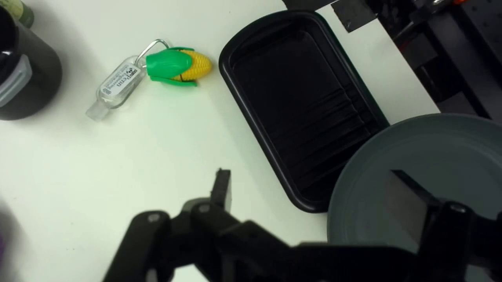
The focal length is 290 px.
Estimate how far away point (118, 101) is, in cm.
35.6
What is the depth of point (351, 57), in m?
0.39
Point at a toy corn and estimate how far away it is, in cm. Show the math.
Position in the image: (178, 65)
Edges: (146, 66), (211, 66)
Size in pixels = 211 - 146 = 65 px
Physical size ≈ 7.6 cm
Distance = focal length × physical size / size in pixels = 290 × 7.6 / 65 = 33.9 cm
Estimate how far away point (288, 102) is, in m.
0.37
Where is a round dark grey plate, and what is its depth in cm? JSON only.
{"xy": [443, 147], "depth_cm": 32.9}
